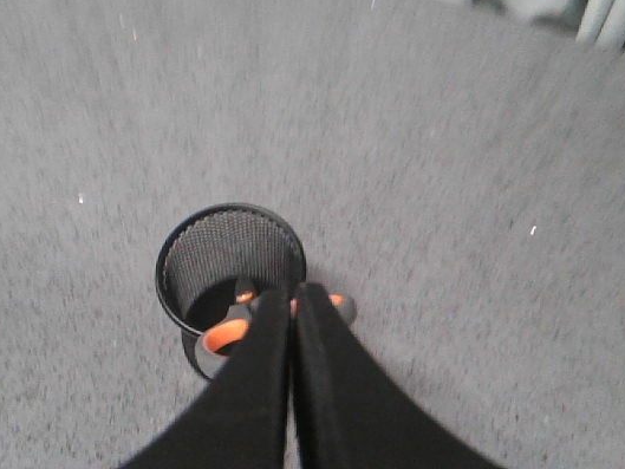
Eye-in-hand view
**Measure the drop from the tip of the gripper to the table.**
About 287mm.

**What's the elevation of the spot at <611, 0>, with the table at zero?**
About 50mm.

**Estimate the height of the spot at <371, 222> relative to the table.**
About 0mm.

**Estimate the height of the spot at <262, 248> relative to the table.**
About 70mm.

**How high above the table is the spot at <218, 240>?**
About 72mm.

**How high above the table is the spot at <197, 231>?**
About 89mm.

